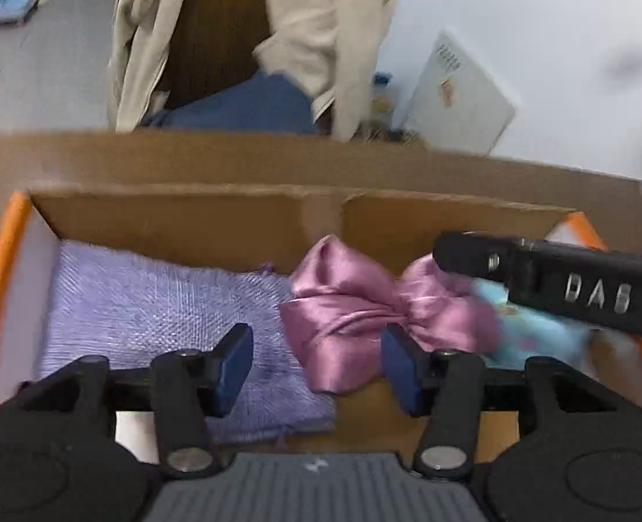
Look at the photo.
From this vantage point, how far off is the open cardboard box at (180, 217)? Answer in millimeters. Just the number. 197
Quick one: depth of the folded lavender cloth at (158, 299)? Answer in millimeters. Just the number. 181
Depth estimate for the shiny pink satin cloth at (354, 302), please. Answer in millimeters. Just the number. 200
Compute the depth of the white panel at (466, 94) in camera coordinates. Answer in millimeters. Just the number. 1061
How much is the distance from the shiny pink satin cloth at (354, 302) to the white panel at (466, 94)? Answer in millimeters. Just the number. 1048
